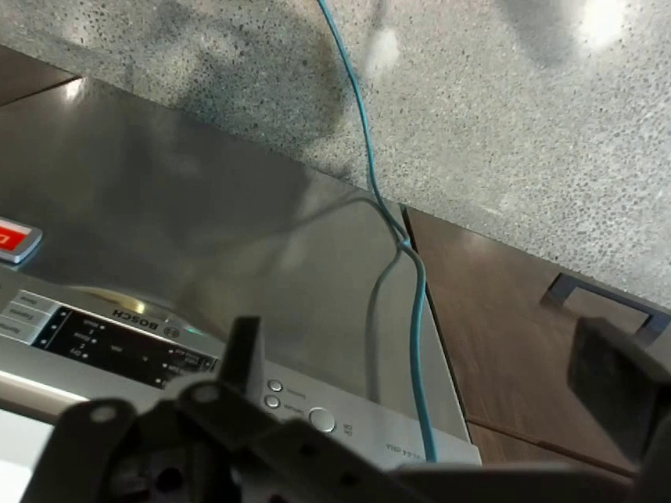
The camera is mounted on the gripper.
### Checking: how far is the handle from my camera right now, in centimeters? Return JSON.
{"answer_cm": 94.7}

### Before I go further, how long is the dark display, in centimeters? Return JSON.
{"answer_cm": 10.2}

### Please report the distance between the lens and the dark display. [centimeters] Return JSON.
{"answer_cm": 40.5}

